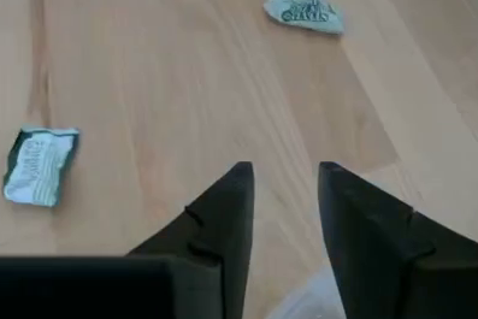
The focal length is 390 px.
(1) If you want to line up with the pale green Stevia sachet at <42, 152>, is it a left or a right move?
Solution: left
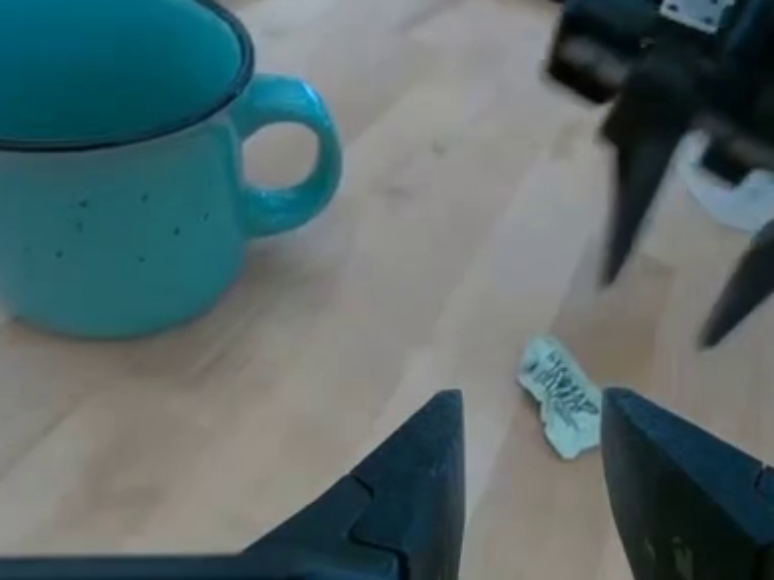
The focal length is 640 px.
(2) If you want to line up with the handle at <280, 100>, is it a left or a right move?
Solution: left
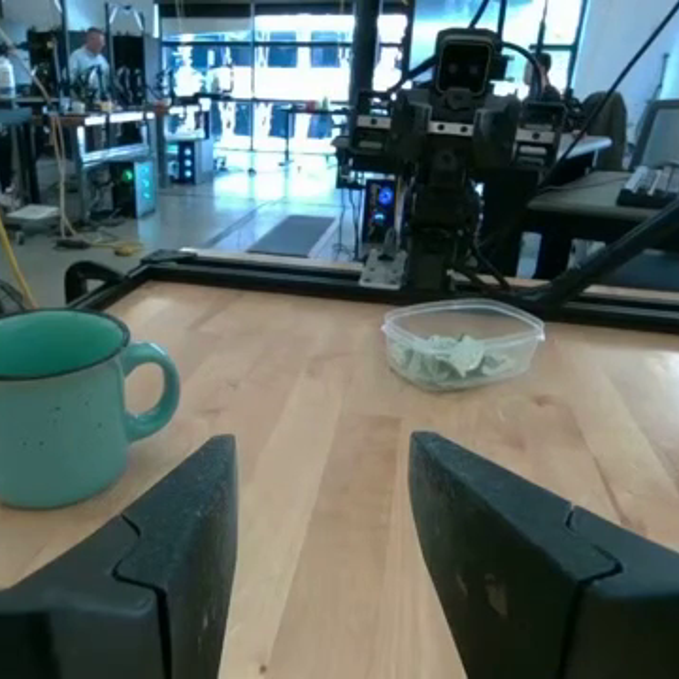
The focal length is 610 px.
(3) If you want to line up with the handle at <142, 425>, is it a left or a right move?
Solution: left
